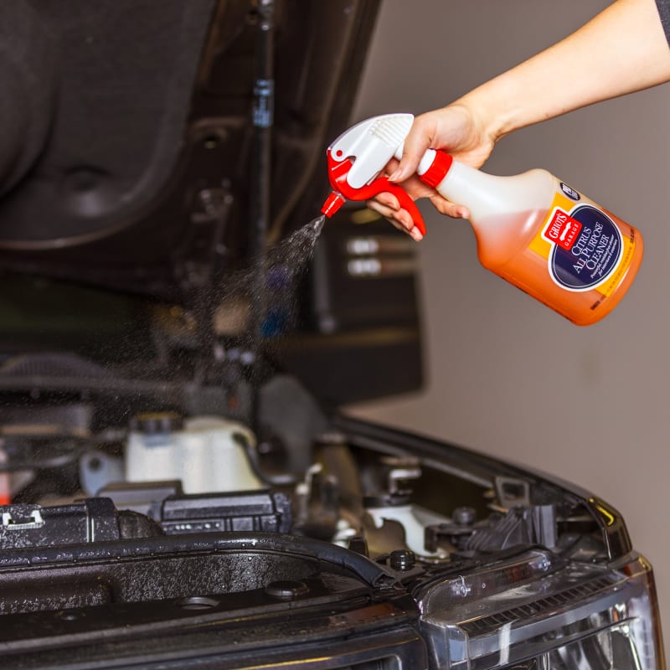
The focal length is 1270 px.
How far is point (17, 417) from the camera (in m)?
1.551
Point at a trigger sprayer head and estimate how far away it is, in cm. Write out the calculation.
Location: (368, 164)
Opposite edges: (329, 217), (384, 115)
Size in pixels = √((384 − 329)² + (217 − 115)²) = 116 px
Real size ≈ 9.7 cm
Distance from the camera = focal length × real size ÷ size in pixels = 1270 × 9.7 ÷ 116 = 106.2 cm
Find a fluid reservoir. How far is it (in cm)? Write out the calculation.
Location: (190, 452)
Opposite edges: (128, 444), (249, 462)
Size in pixels = √((249 − 128)² + (462 − 444)²) = 122 px
Real size ≈ 14.3 cm
Distance from the camera = focal length × real size ÷ size in pixels = 1270 × 14.3 ÷ 122 = 148.9 cm
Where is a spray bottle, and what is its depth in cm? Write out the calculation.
Location: (505, 219)
Opposite edges: (337, 141), (631, 280)
Size in pixels = √((631 − 337)² + (280 − 141)²) = 325 px
Real size ≈ 28.2 cm
Distance from the camera = focal length × real size ÷ size in pixels = 1270 × 28.2 ÷ 325 = 110.2 cm
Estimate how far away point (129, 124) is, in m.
1.475
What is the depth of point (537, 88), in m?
1.151
